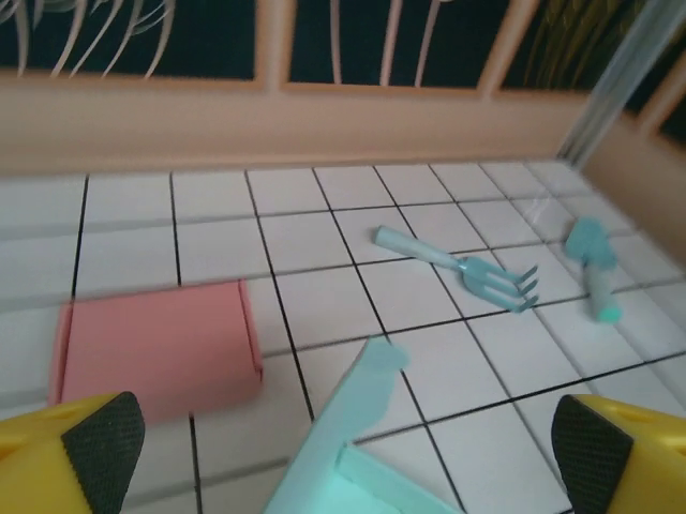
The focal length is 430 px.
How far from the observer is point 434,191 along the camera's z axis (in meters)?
0.65

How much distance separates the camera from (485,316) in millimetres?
493

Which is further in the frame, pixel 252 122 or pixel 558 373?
pixel 252 122

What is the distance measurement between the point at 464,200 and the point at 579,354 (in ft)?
0.90

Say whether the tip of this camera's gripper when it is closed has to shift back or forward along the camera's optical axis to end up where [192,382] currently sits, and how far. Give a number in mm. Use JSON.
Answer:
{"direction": "forward", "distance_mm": 238}

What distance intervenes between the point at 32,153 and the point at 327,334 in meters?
0.44

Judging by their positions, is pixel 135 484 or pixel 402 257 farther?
pixel 402 257

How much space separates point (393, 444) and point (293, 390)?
0.10m

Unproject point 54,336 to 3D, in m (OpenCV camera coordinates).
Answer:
(-0.261, 0.070, 0.382)

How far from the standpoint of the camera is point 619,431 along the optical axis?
7.2cm

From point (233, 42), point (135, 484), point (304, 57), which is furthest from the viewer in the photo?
point (304, 57)

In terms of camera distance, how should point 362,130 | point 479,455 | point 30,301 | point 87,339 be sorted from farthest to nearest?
point 362,130
point 30,301
point 479,455
point 87,339

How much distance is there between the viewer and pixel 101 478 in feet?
0.26

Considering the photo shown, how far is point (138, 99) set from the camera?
1.724 feet

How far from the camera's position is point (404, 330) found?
0.46 metres

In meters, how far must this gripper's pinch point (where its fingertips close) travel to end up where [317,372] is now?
0.32

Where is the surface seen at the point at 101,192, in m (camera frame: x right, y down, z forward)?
(-0.297, -0.083, 0.521)

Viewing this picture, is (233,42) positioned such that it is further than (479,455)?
Yes

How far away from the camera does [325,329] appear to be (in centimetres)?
44.0

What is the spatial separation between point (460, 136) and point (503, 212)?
0.17 meters

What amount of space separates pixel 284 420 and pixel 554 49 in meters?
0.68

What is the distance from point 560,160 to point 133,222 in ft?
2.54

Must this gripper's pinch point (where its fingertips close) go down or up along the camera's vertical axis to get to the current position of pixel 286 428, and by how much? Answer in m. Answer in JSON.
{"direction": "down", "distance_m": 0.111}

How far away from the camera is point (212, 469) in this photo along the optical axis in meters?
0.33

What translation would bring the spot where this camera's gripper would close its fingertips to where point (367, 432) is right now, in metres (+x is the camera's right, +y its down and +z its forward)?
(0.021, 0.117, 0.277)

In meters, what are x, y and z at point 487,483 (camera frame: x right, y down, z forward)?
(0.125, 0.192, 0.361)

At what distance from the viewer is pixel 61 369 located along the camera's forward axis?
32.3 cm
